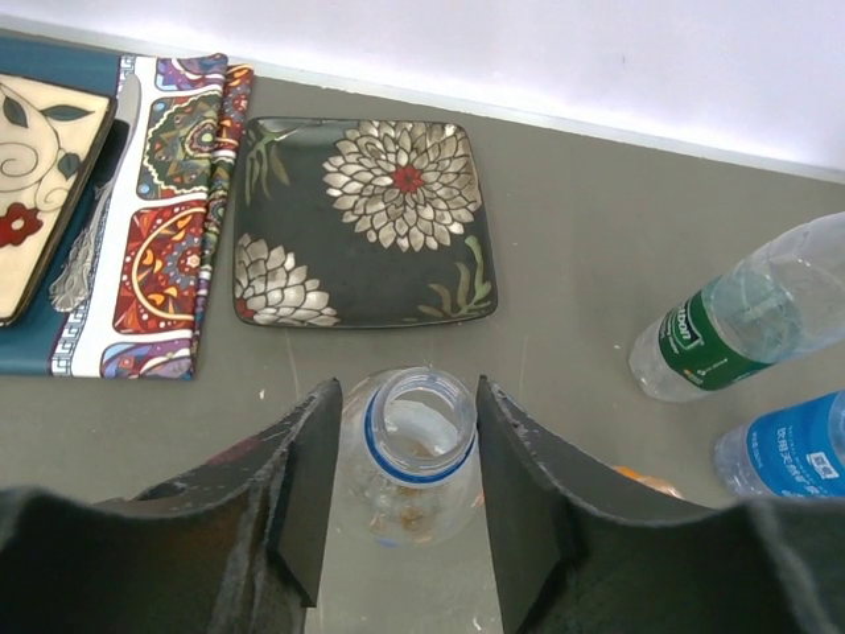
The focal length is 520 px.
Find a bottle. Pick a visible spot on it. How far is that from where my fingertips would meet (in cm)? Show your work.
Where the fingertips would meet: pixel (409, 391), depth ≈ 14.9 cm
Bottle: pixel (775, 309), depth ≈ 27.8 cm
Forward = object depth − fingertip depth = 27.8 − 14.9 = 12.9 cm
Right of the fingertips ≈ 19.5 cm
Down from the fingertips ≈ -2.6 cm
Distance = √(forward² + right² + down²) = √(12.9² + 19.5² + (-2.6)²) = 23.5 cm
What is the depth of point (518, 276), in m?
0.433
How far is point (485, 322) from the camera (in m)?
0.410
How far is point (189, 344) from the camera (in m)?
0.354
